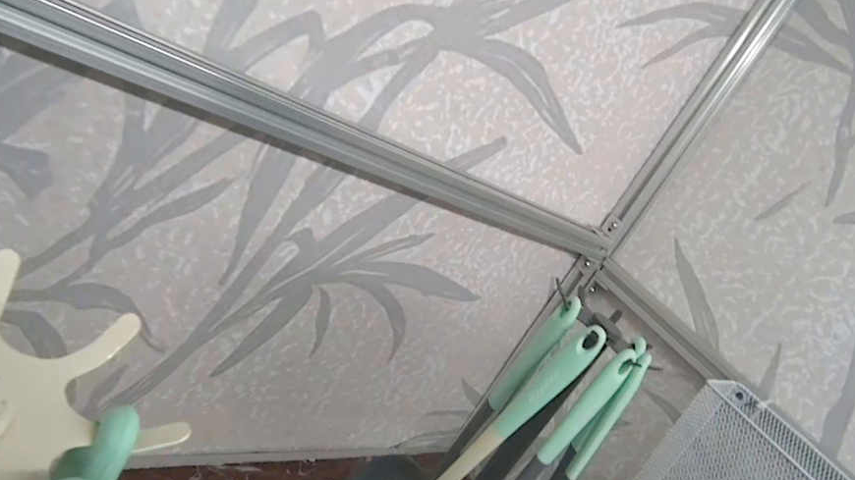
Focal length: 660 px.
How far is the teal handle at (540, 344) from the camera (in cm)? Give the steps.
Actual size ≈ 11.0 cm
Endpoints: (490, 404), (579, 300)
Apparent size = sqrt((579 - 490)^2 + (404 - 300)^2) = 137 px
Distance = focal length * actual size / apparent size = 660 * 11.0 / 137 = 53.0 cm
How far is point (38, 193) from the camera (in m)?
0.510
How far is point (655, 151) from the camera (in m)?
0.924
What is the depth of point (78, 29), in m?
0.425
